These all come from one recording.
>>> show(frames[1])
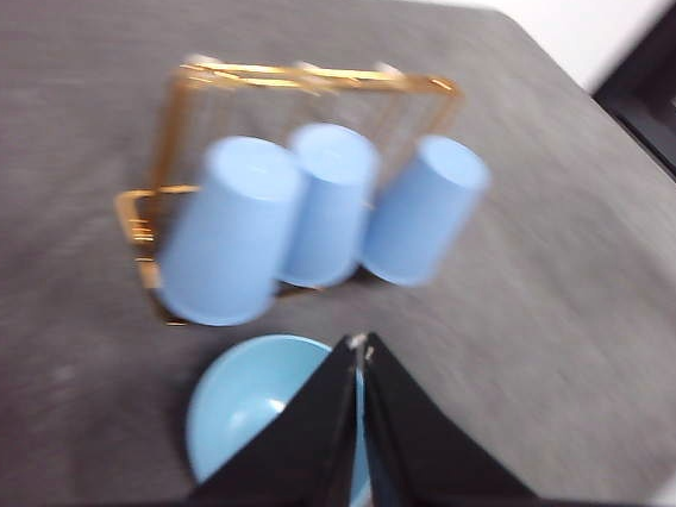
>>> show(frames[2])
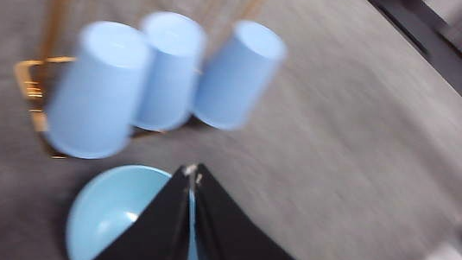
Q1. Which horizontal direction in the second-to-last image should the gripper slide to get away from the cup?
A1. right

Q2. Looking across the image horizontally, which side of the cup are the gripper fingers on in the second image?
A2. right

